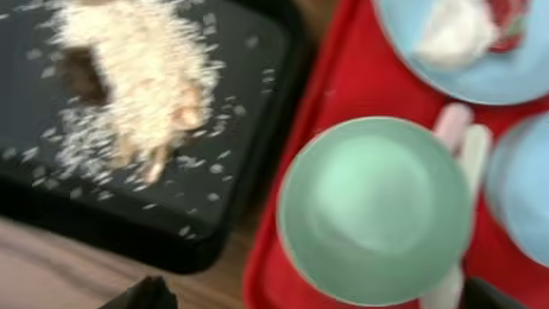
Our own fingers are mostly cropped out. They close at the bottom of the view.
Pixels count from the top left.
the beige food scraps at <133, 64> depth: 25.0 centimetres
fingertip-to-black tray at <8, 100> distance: 26.4 centimetres
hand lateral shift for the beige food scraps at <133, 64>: left 12.0 centimetres
